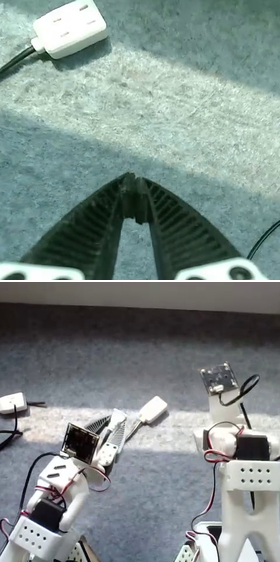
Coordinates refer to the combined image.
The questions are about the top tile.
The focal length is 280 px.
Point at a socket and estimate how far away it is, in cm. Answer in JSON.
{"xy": [70, 25], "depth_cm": 20.9}
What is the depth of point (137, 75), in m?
0.234
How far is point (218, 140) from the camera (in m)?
0.240
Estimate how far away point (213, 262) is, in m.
0.077
